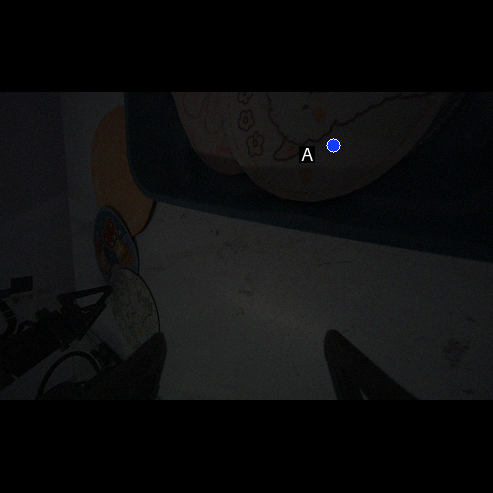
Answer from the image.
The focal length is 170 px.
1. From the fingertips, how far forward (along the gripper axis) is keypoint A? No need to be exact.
about 110 mm
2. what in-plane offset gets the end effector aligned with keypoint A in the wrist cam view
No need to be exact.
right by 78 mm and up by 92 mm
